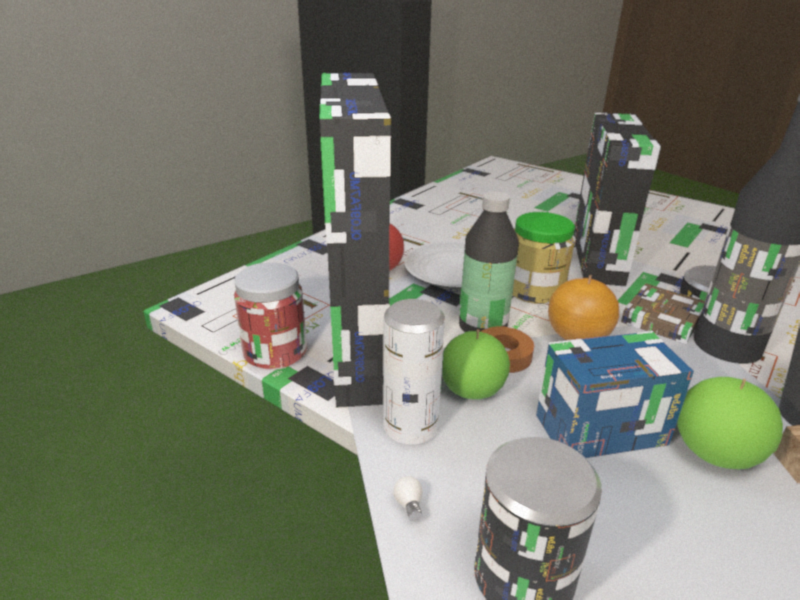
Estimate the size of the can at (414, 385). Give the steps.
True size ~ 13.8 cm
Opposite edges: (414, 299), (414, 444)
Apparent size = 444 - 299 = 145 px
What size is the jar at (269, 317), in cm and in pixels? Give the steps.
True size ~ 11.6 cm
Opposite edges: (265, 263), (274, 369)
Apparent size = sqrt((274 - 265)**2 + (369 - 263)**2) = 106 px
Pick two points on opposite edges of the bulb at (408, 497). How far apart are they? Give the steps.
True size ~ 3.2 cm
Opposite edges: (408, 476), (408, 517)
Apparent size = 517 - 476 = 41 px
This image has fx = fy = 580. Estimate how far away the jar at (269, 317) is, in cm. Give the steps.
Distance = focal length * true size / apparent size = 580 * 11.6 / 106 = 63.5 cm
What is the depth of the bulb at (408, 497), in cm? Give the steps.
Distance = focal length * true size / apparent size = 580 * 3.2 / 41 = 45.3 cm
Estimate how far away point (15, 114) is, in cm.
223.6
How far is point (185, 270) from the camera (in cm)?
267.8
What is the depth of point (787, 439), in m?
0.528
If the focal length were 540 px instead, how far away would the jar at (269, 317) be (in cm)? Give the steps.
Distance = focal length * true size / apparent size = 540 * 11.6 / 106 = 59.1 cm
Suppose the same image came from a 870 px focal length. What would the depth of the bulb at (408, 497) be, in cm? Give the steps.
Distance = focal length * true size / apparent size = 870 * 3.2 / 41 = 67.9 cm
